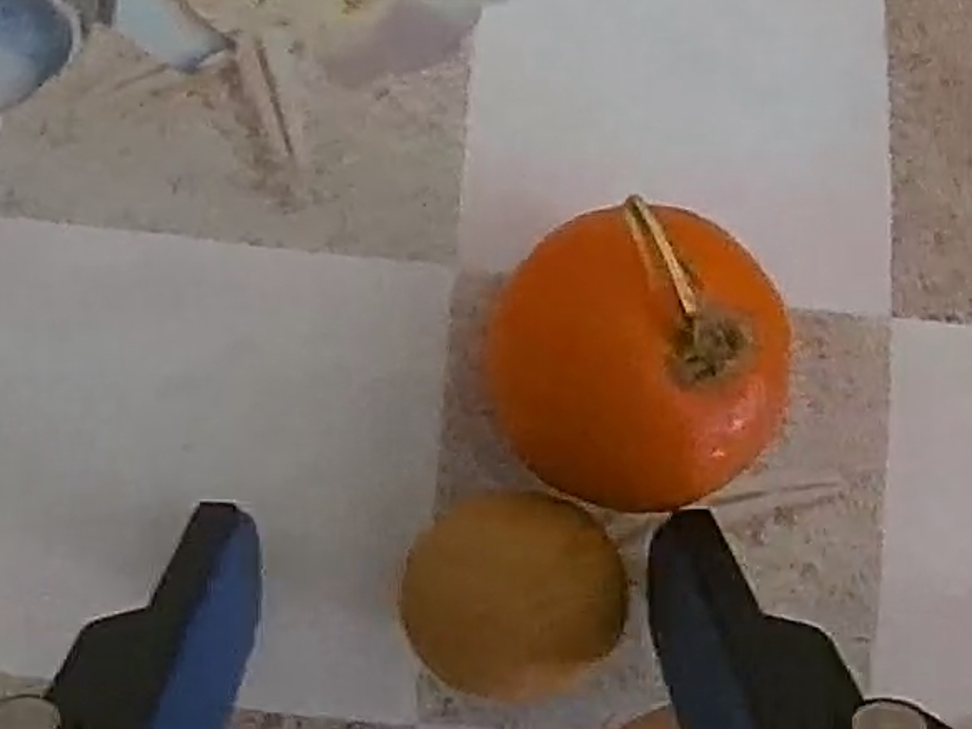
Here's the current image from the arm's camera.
[request] To pick up the small brown round fruit near (511,595), how wide is it across? Round it.
[reply] 3 centimeters.
[request] What's the depth to the small brown round fruit near (511,595)? Round it.
[reply] 11 centimeters.
